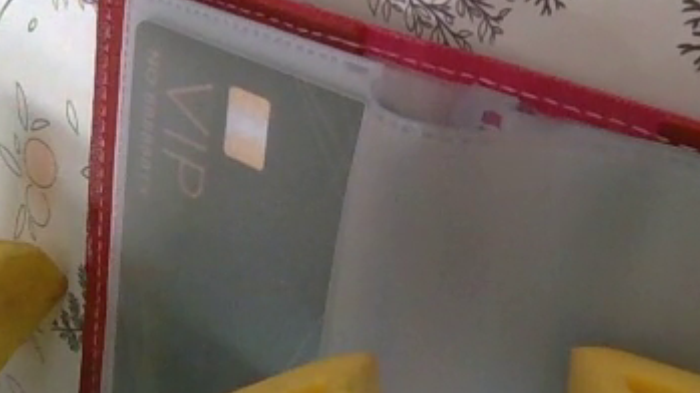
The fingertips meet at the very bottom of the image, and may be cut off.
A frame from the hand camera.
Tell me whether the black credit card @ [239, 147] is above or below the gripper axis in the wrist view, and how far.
Up: 1.4 centimetres.
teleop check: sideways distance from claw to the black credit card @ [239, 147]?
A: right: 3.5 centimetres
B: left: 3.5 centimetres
B
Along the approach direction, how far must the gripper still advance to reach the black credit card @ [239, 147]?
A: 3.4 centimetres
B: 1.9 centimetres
A
